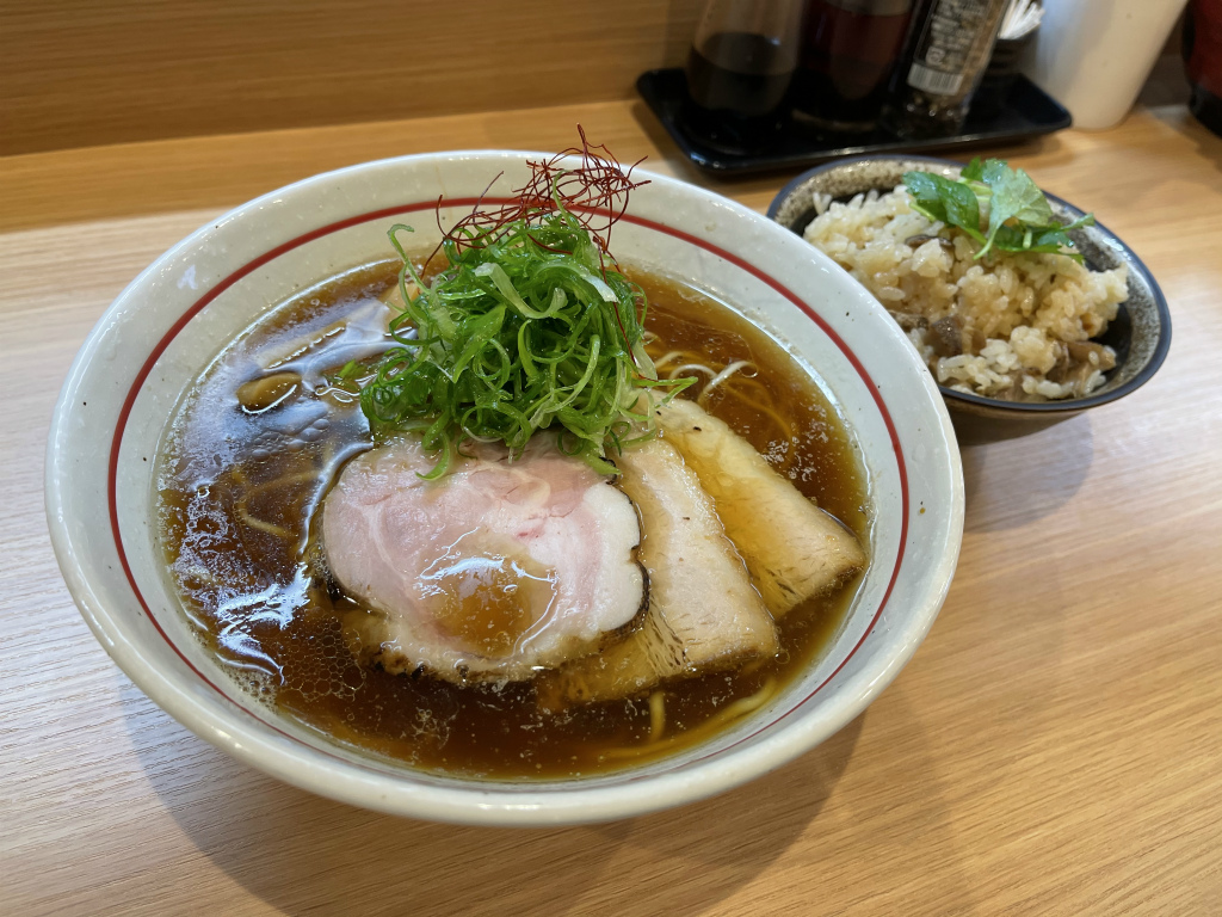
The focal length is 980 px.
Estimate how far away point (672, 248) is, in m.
0.28
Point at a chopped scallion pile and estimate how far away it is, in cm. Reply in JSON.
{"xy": [516, 340], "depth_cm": 23.2}
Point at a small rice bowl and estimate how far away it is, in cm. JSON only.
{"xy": [976, 300], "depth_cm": 28.7}
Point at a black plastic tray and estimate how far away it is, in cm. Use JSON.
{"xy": [831, 145], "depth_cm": 37.7}
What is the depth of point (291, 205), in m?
0.25
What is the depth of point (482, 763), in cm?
19.9
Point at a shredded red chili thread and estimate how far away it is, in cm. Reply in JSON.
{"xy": [550, 196], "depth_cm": 25.8}
